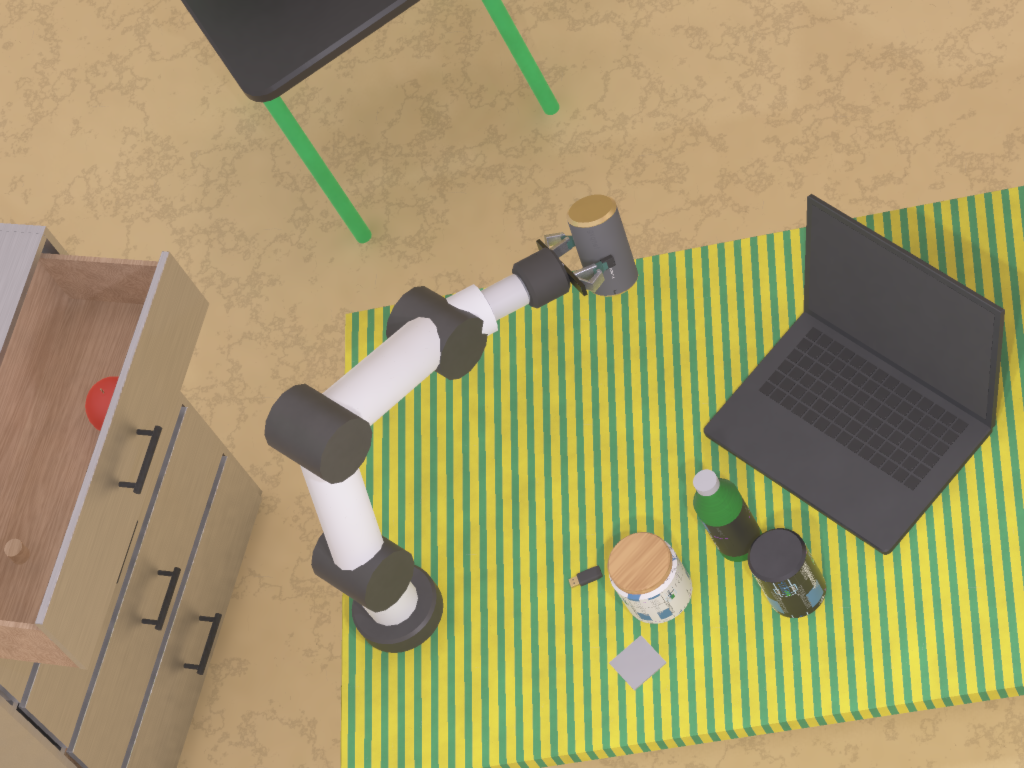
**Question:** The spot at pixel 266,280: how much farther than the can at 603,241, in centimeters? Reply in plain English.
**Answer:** That's about 141 centimeters.

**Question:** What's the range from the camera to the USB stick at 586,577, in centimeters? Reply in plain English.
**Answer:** I'd estimate 446 centimeters.

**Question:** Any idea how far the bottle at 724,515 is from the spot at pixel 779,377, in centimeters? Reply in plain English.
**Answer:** Roughly 27 centimeters.

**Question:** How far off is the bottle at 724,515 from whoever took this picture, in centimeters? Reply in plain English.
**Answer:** I'd say 431 centimeters.

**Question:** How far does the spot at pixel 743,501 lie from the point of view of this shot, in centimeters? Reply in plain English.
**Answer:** Somewhere near 434 centimeters.

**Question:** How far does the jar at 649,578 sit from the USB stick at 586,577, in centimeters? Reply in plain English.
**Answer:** 15 centimeters

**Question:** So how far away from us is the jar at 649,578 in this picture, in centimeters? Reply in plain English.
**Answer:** Estimated at 432 centimeters.

